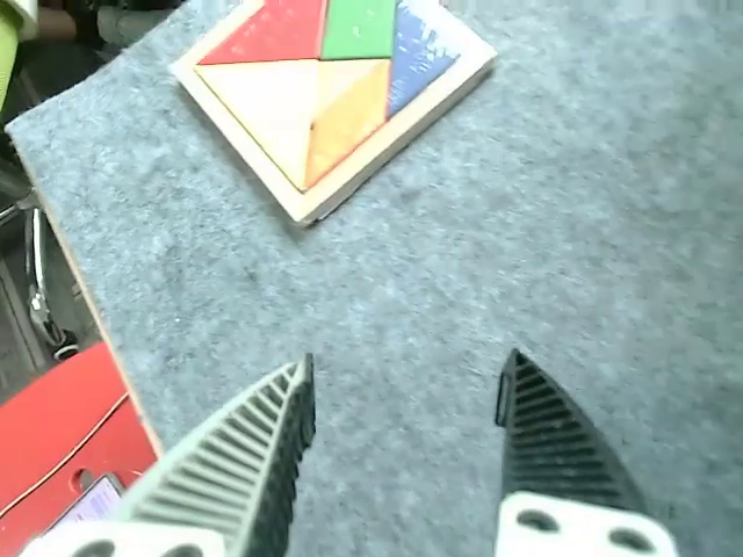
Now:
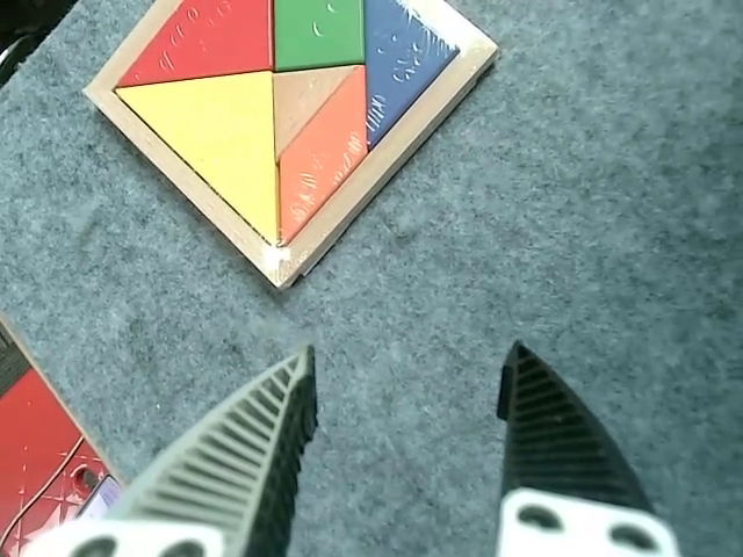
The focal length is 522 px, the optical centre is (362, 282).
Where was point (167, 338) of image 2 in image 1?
[196, 263]
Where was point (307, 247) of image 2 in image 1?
[325, 193]
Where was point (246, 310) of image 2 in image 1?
[267, 245]
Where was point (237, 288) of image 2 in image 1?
[263, 227]
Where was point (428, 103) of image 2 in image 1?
[441, 91]
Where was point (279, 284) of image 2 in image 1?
[298, 220]
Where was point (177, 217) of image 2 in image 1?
[224, 168]
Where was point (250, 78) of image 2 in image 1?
[300, 63]
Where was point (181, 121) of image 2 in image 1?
[241, 92]
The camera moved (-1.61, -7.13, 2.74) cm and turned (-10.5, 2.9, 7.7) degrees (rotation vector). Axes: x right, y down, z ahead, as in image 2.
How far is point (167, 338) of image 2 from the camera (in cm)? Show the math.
Same point in image 1: (196, 263)
Lens distortion: small
Without the rotation = (196, 263) rotated by (10.5, -2.9, -7.7) degrees = (155, 190)
Disparity in y = 190 - 338 = -148 px
Pixels from centre = 190 - 282 = -92 px
Depth = (focal length × move down - pixels from centre × move ahead) / disparity = (522 × (-7.13) - (-92) × 2.74) / (-148) = (-3721.86 - (-252.08)) / (-148) = -3469.78 / (-148) = 23.4 cm
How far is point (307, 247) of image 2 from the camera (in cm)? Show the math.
Same point in image 1: (325, 193)
Lens distortion: small
Without the rotation = (325, 193) rotated by (10.5, -2.9, -7.7) degrees = (277, 98)
Disparity in y = 98 - 247 = -149 px
Pixels from centre = 98 - 282 = -184 px
Depth = (focal length × move down - pixels from centre × move ahead) / disparity = (522 × (-7.13) - (-184) × 2.74) / (-149) = (-3721.86 - (-504.16)) / (-149) = -3217.7 / (-149) = 21.6 cm
